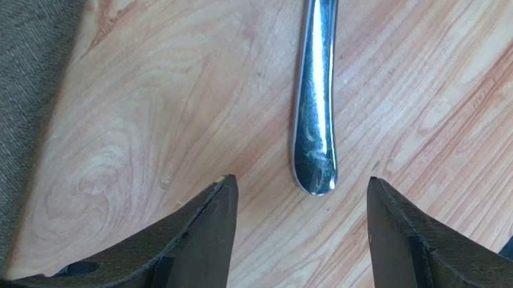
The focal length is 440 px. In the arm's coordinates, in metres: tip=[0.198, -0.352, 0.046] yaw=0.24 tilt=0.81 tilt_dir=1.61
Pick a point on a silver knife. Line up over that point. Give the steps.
Silver knife: pixel (314, 150)
Going straight down, the gripper lands at: (283, 170)
Gap right in the picture: about 0.012 m
Gap up in the picture: about 0.010 m
Picture right, in the arm's axes = (cos(yaw), sin(yaw)) = (cos(0.24), sin(0.24)) = (0.971, 0.238)
Picture up, in the arm's axes = (-sin(yaw), cos(yaw)) = (-0.238, 0.971)
Move = gap right * picture right + gap up * picture up = 0.012 * (0.971, 0.238) + 0.010 * (-0.238, 0.971) = (0.009, 0.013) m
Target = tip + move = (0.198, -0.352) + (0.009, 0.013) = (0.207, -0.339) m
Length of the move = sqrt(0.009^2 + 0.013^2) = 0.016 m
Lined up to begin with (within 0.02 m)? 0.016 < 0.02, so yes
